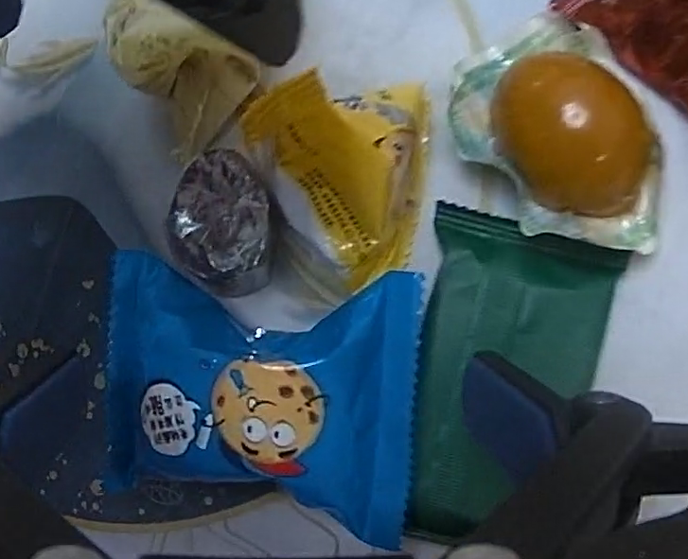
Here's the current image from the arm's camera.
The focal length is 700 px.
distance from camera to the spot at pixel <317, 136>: 160 millimeters
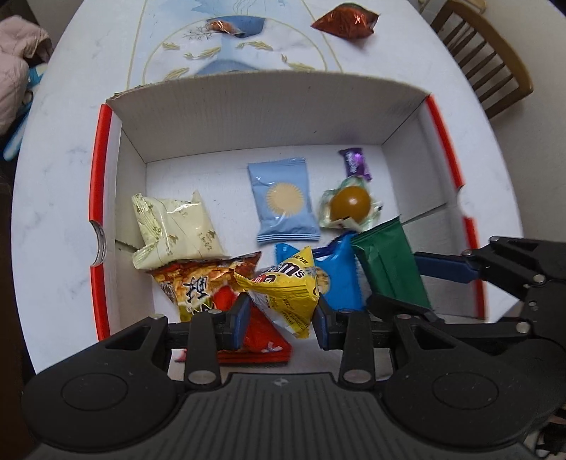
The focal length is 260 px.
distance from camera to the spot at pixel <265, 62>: 299 millimeters
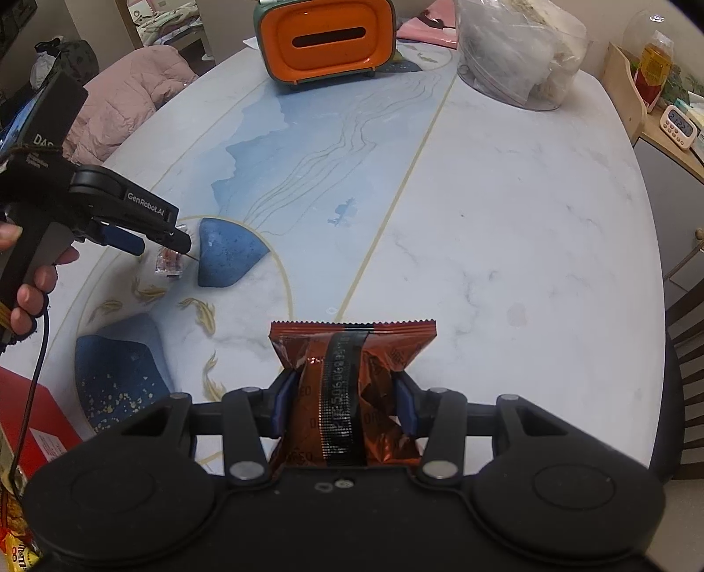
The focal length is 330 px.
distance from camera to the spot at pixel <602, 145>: 330 millimeters
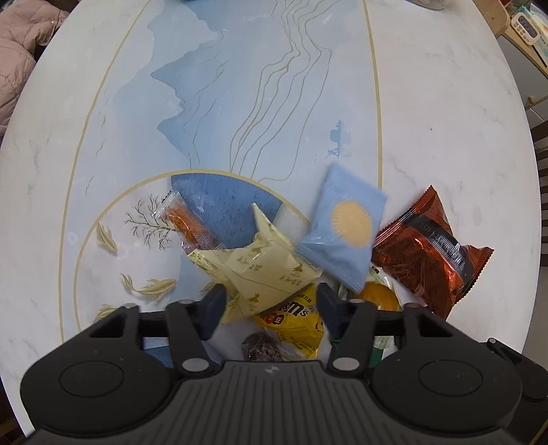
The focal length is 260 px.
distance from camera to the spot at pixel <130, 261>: 193 millimeters
